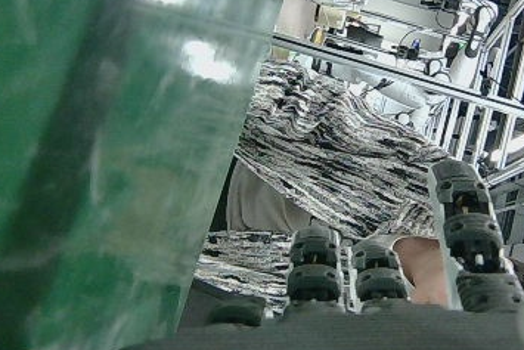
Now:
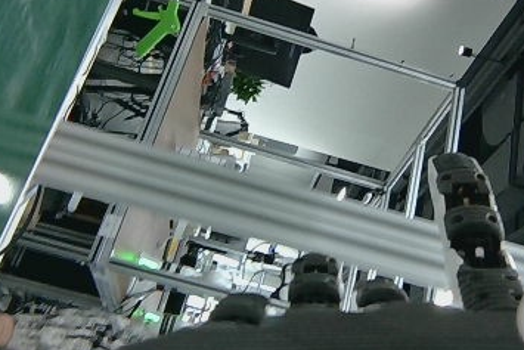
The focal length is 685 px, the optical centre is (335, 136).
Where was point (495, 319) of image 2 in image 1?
on the gripper
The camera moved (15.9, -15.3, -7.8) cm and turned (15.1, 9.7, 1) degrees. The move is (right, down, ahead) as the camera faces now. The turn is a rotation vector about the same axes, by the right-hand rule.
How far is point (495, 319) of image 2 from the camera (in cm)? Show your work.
Same point in image 1: it moves with the camera, so can't triangulate
Depth ≈ 11.2 cm
